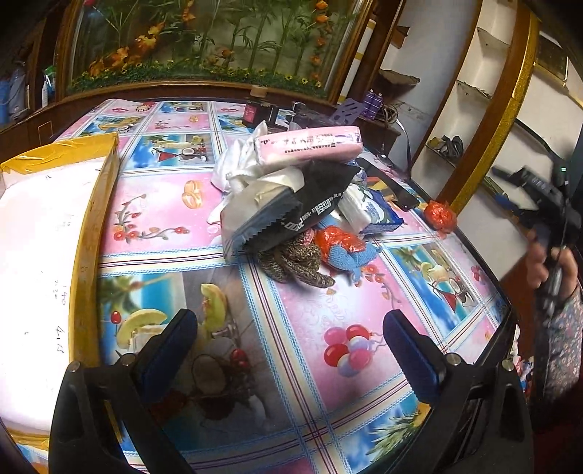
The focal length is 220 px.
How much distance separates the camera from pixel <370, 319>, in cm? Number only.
17.5
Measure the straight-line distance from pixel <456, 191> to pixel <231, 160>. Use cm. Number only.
140.8
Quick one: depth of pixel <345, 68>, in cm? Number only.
114.4
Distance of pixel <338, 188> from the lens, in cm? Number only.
16.0
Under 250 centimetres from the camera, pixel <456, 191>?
yes
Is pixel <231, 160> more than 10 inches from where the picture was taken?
no
